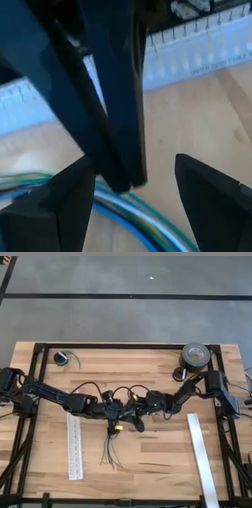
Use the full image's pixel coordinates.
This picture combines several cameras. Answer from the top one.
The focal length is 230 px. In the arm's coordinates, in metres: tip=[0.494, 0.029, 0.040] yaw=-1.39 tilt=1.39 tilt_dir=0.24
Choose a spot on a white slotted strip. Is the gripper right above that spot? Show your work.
White slotted strip: pixel (210, 49)
Spot straight below the gripper: (161, 224)
Error right in the image ≈ 0.092 m
Error up in the image ≈ 0.174 m
Image right, in the arm's axes = (cos(yaw), sin(yaw)) = (cos(-1.39), sin(-1.39)) = (0.180, -0.984)
Image up, in the arm's axes = (-sin(yaw), cos(yaw)) = (0.984, 0.180)
Move = error right · image right + error up · image up = 0.092 · (0.180, -0.984) + 0.174 · (0.984, 0.180) = (0.188, -0.059) m
New position = tip + move = (0.494, 0.029) + (0.188, -0.059) = (0.682, -0.030) m
Length of the move = √(0.188² + (-0.059)²) = 0.197 m
Lined up (within 0.02 m)? 0.197 ≥ 0.02, so no
